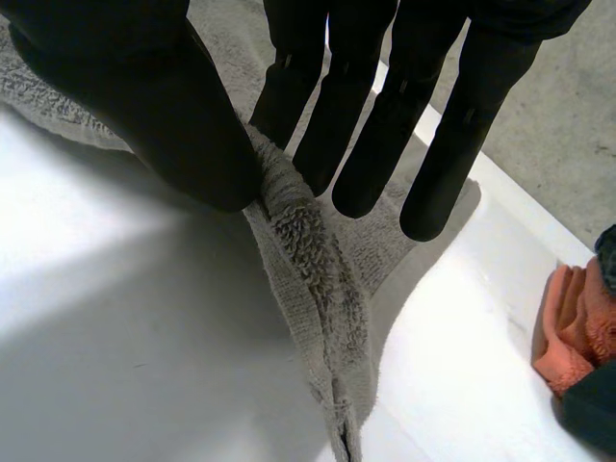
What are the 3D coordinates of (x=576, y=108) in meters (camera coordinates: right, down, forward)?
(0.371, -0.163, 0.513)

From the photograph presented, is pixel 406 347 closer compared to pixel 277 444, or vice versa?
pixel 277 444

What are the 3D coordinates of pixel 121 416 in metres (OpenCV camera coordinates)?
(-0.056, 0.058, 0.115)

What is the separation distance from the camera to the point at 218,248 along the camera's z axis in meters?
0.17

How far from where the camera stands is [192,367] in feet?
0.44

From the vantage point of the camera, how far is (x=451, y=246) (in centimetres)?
28.9

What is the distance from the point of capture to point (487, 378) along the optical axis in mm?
215

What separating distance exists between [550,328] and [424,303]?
11.2 centimetres

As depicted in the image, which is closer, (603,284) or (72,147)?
(72,147)

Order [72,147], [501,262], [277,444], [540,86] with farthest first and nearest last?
[540,86] > [501,262] > [72,147] > [277,444]

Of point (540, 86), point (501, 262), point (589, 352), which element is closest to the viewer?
point (589, 352)

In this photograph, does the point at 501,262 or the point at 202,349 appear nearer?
the point at 202,349

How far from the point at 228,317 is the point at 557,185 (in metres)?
0.58

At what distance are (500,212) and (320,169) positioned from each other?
13.12 inches

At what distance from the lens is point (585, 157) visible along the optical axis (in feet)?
1.73

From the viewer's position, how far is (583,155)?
0.53m

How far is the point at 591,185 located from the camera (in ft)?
1.75

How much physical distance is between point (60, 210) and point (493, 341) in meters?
0.25

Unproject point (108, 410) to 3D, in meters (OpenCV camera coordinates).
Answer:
(-0.060, 0.056, 0.114)

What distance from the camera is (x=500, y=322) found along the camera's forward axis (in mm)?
259

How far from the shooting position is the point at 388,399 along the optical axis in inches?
6.70

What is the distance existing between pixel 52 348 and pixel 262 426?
0.07 metres

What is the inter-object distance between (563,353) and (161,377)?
0.794 feet
